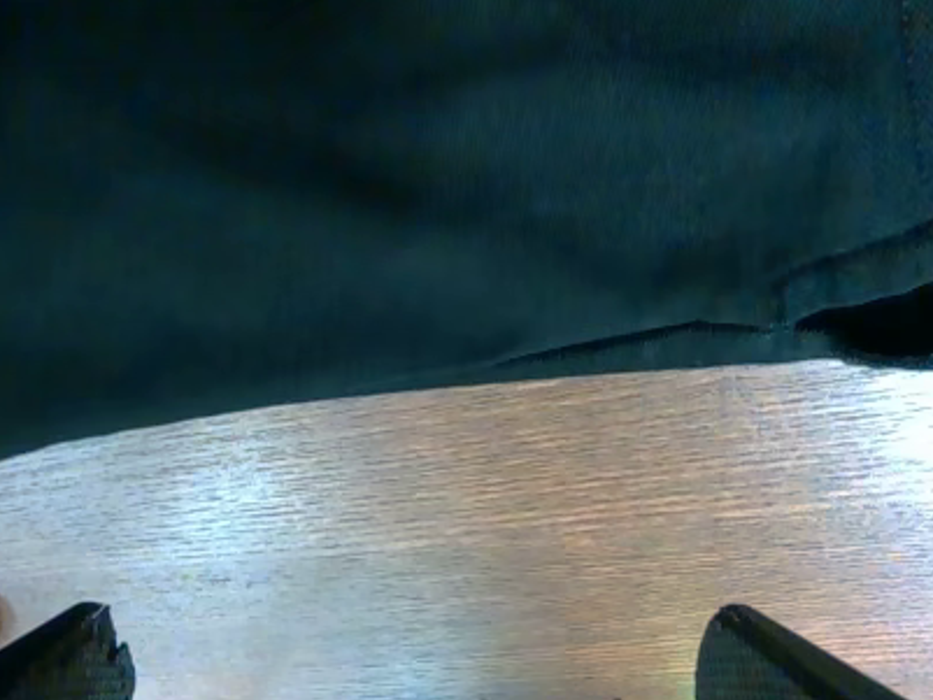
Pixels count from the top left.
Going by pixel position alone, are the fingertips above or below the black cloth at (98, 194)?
below
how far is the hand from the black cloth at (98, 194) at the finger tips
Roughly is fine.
about 13 cm
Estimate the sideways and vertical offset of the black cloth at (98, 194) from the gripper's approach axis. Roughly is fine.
left by 7 cm; up by 4 cm
